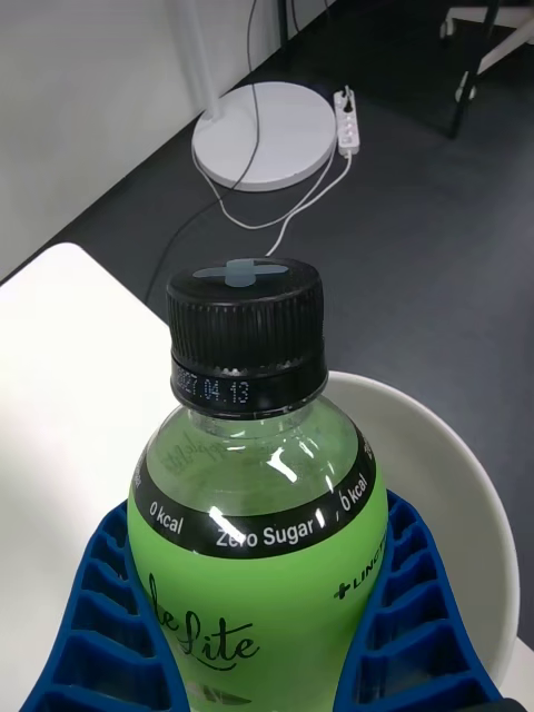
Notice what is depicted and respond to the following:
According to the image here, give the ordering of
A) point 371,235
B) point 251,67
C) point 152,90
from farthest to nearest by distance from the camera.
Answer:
point 251,67, point 152,90, point 371,235

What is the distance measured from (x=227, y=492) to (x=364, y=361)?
4.052 feet

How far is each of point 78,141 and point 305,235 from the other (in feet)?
2.796

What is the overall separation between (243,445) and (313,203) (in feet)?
5.227

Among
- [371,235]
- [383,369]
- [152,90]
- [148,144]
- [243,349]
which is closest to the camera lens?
[243,349]

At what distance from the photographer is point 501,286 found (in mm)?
1340

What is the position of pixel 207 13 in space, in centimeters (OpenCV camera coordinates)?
(-20.2, -127.2, 158.8)

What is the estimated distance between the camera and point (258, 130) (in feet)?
5.631

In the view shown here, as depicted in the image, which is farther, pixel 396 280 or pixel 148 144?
pixel 148 144

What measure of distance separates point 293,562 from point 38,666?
0.484 metres

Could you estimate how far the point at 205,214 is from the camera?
5.320 feet

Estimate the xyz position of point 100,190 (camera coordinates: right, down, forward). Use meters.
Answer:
(-0.631, -0.660, 1.696)

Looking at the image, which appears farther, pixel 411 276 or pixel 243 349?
pixel 411 276

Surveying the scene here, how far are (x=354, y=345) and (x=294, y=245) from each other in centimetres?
43.1

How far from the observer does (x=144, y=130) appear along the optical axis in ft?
5.522

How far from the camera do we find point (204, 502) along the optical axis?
4.04 inches

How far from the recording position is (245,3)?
168.1cm

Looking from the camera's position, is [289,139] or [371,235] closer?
[371,235]

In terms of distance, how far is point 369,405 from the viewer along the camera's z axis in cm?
29.1

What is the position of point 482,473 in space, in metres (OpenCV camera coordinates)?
(0.123, 0.064, 0.244)

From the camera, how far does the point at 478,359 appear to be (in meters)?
1.253

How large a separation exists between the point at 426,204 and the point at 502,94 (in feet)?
2.135

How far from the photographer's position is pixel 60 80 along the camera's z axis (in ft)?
4.396
